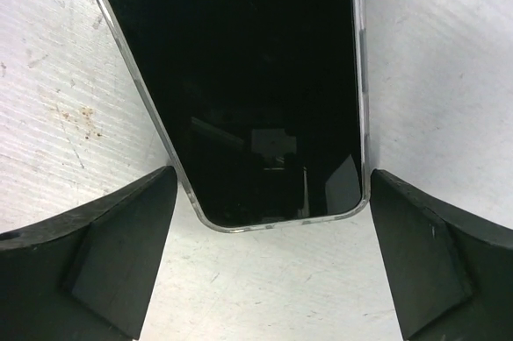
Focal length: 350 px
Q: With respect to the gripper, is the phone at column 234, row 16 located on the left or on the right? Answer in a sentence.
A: The lateral correction needed for the phone is to the left.
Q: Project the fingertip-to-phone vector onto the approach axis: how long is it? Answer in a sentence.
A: For the fingertips to be even with the phone, the arm must advance 0.5 inches.
